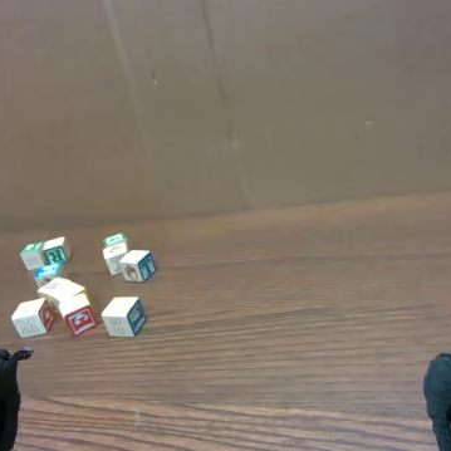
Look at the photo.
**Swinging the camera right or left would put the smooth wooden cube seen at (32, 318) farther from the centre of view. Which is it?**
Right.

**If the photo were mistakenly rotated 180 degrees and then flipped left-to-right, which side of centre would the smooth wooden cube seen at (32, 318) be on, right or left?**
Left.

